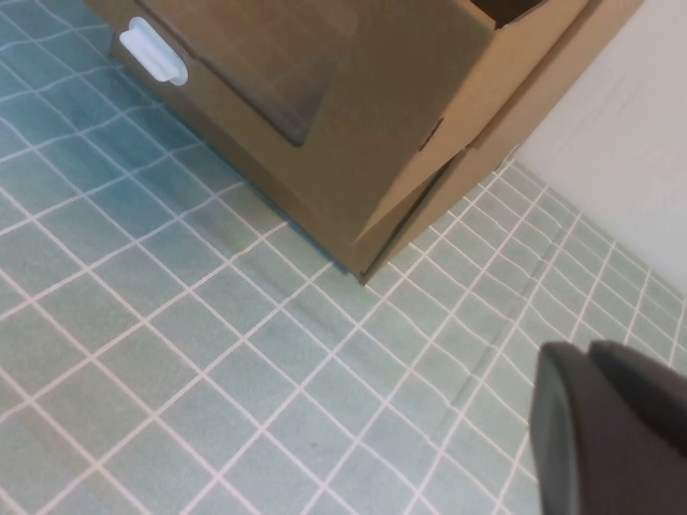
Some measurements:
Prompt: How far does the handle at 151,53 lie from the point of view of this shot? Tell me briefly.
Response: 30.0 centimetres from the camera.

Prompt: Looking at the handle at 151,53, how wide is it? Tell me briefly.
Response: Approximately 1.6 centimetres.

